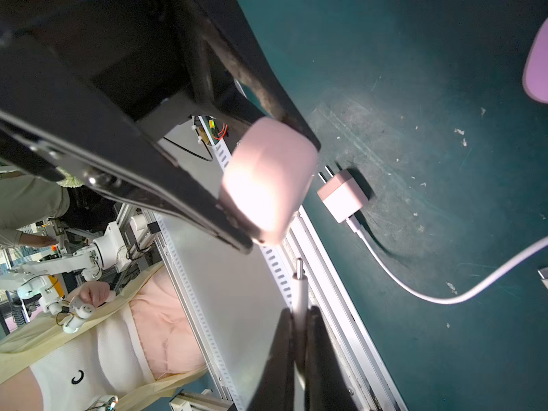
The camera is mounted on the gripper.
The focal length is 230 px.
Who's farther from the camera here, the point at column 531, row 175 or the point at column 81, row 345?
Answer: The point at column 81, row 345
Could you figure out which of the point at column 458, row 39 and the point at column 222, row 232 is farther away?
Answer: The point at column 458, row 39
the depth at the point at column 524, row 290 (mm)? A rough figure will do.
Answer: About 186 millimeters
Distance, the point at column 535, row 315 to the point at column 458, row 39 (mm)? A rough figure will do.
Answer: About 233 millimeters
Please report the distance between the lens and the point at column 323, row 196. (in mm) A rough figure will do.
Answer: About 277 millimeters
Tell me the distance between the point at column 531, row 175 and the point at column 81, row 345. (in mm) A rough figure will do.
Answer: About 1147 millimeters
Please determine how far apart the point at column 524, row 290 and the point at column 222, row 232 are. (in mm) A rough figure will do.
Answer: About 267 millimeters
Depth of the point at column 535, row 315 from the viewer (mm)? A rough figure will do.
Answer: About 185 millimeters
